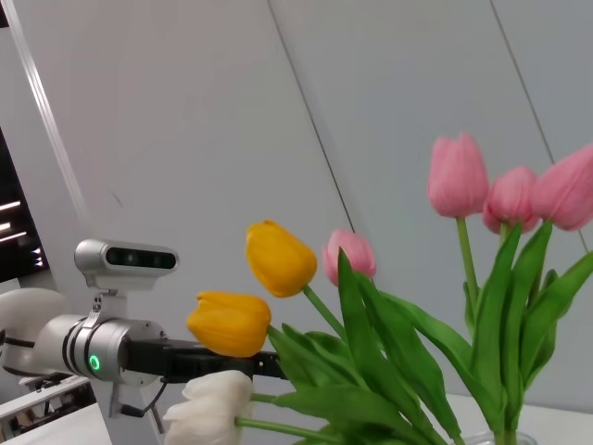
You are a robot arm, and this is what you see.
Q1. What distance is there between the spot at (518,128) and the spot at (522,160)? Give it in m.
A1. About 0.038 meters apart.

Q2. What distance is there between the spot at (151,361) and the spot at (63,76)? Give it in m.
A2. About 0.470 meters apart.

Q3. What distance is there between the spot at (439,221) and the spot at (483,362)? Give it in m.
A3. About 0.485 meters apart.

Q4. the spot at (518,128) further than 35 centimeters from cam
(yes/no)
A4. Yes

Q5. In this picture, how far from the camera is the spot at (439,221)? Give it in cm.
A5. Somewhere near 77.1 centimeters.

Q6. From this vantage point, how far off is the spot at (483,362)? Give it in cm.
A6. It's roughly 30.3 centimeters from the lens.

